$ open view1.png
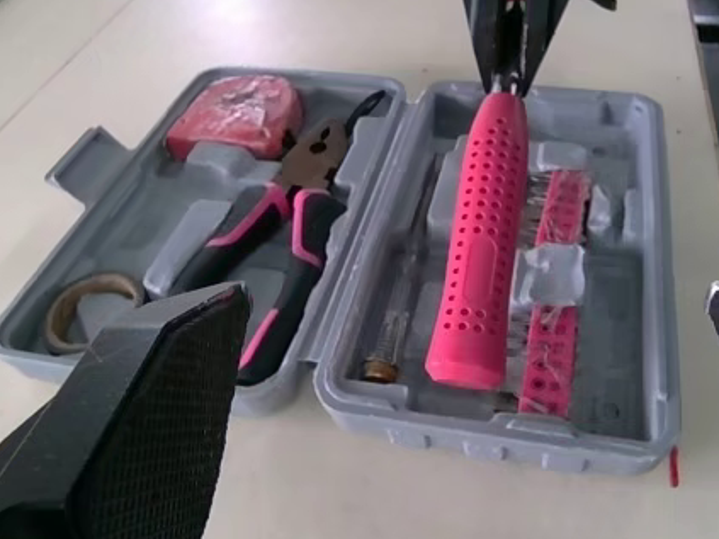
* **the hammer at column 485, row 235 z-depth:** 21.2 centimetres
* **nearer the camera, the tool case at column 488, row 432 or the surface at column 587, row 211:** the tool case at column 488, row 432
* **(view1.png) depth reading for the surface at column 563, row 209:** 27.7 centimetres
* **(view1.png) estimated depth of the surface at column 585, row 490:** 21.4 centimetres
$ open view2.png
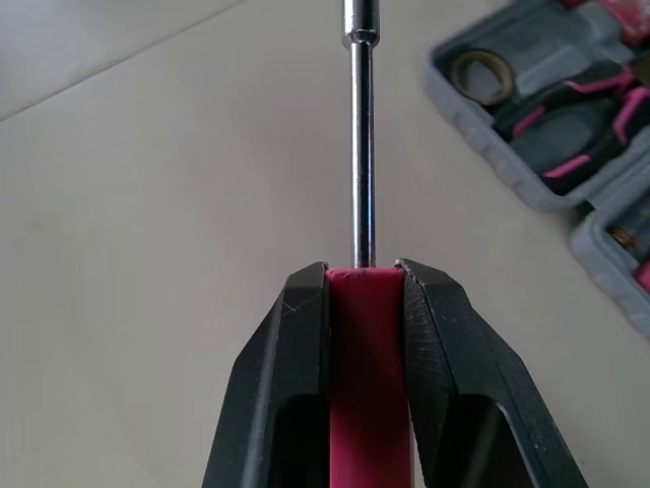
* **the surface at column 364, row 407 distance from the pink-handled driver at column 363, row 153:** 5.7 centimetres
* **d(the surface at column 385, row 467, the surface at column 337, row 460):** 1.0 centimetres
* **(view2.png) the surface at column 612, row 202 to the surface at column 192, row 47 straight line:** 25.4 centimetres
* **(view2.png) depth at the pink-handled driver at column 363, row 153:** 9.7 centimetres
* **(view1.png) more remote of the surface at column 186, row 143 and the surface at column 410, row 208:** the surface at column 186, row 143
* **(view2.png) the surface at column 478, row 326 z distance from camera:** 6.7 centimetres
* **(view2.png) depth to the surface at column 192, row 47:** 24.7 centimetres
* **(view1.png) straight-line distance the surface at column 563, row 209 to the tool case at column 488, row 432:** 11.0 centimetres
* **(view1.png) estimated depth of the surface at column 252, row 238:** 29.5 centimetres
